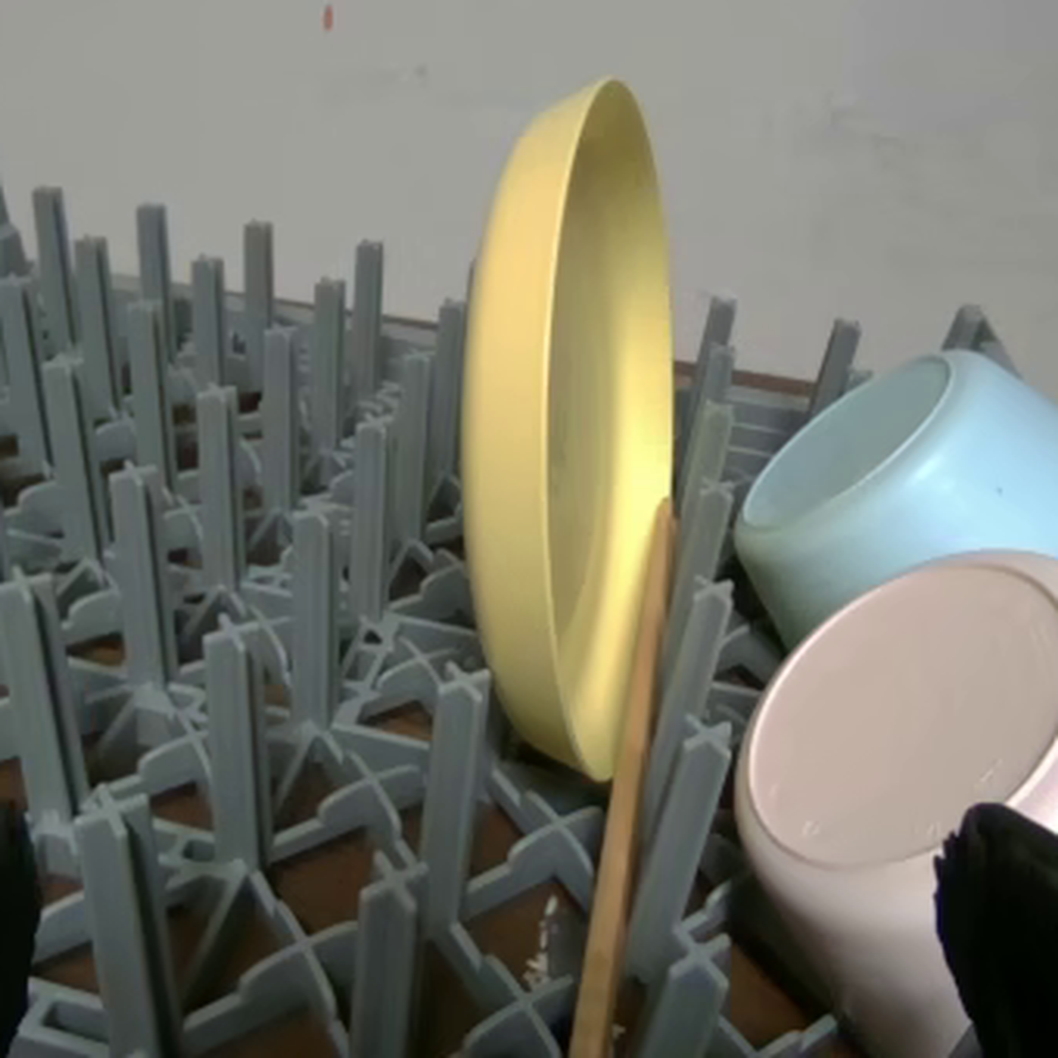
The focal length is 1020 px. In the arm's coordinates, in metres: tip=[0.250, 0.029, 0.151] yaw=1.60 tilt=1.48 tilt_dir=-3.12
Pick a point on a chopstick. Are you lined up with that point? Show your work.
Chopstick: pixel (623, 779)
Where the gripper would land if it went straight down: below the image
Gap right in the image ≈ 0.047 m
Gap up in the image ≈ 0.117 m
Image right, in the arm's axes = (cos(yaw), sin(yaw)) = (cos(1.60), sin(1.60)) = (-0.029, 1.000)
Image up, in the arm's axes = (-sin(yaw), cos(yaw)) = (-1.000, -0.029)
Move = gap right × image right + gap up × image up = 0.047 × (-0.029, 1.000) + 0.117 × (-1.000, -0.029) = (-0.118, 0.044) m
Goal = tip + move = (0.250, 0.029) + (-0.118, 0.044) = (0.132, 0.073) m
Distance to move = √((-0.118)² + 0.044²) = 0.126 m
Lined up (within 0.02 m)? 0.126 ≥ 0.02, so no
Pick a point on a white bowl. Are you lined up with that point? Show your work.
White bowl: pixel (1028, 760)
Where the gripper would land if it went straight down: below the image
Gap right in the image ≈ 0.109 m
Gap up in the image ≈ 0.072 m
Image right, in the arm's axes = (cos(yaw), sin(yaw)) = (cos(1.60), sin(1.60)) = (-0.029, 1.000)
Image up, in the arm's axes = (-sin(yaw), cos(yaw)) = (-1.000, -0.029)
Move = gap right × image right + gap up × image up = 0.109 × (-0.029, 1.000) + 0.072 × (-1.000, -0.029) = (-0.075, 0.107) m
Goal = tip + move = (0.250, 0.029) + (-0.075, 0.107) = (0.175, 0.136) m
Distance to move = √((-0.075)² + 0.107²) = 0.131 m
Lined up (within 0.02 m)? 0.131 ≥ 0.02, so no
